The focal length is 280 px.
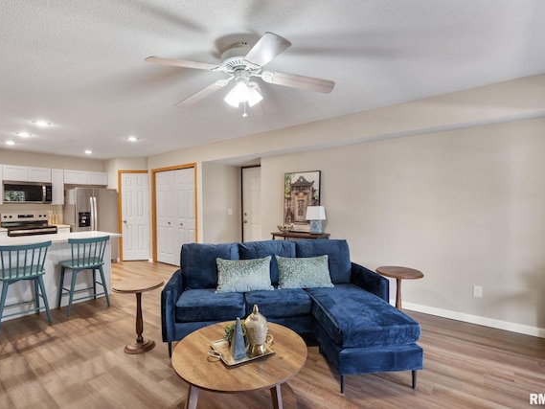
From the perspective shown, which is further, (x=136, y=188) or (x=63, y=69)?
(x=136, y=188)

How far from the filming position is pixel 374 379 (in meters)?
2.13

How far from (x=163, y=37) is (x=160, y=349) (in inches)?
101

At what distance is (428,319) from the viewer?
3199 millimetres

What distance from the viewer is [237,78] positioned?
2.01m

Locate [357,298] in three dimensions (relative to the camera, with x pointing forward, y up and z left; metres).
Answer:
(2.49, -0.83, -0.75)

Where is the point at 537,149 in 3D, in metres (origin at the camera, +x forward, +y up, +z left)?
(2.77, 0.53, -2.59)

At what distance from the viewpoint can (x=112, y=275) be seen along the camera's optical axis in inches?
199

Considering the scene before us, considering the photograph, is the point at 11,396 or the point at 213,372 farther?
the point at 11,396

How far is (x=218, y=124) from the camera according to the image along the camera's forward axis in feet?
12.9

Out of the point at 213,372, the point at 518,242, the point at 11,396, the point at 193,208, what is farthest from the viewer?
the point at 193,208

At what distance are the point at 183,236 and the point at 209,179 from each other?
1.31 metres

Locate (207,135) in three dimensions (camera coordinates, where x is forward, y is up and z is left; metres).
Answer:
(4.51, 1.12, 1.06)

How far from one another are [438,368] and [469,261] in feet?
4.52

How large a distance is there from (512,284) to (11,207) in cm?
797

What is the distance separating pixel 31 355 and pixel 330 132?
3909 mm

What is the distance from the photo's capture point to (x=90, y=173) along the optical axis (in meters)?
6.27

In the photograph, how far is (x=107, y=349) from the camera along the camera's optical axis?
100 inches

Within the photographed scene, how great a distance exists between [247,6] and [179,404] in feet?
8.24

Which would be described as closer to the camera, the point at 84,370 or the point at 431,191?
the point at 84,370

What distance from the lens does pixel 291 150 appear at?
4235 millimetres

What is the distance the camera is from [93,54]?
78.9 inches

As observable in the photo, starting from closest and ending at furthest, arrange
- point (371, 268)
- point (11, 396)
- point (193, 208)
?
point (11, 396) → point (371, 268) → point (193, 208)
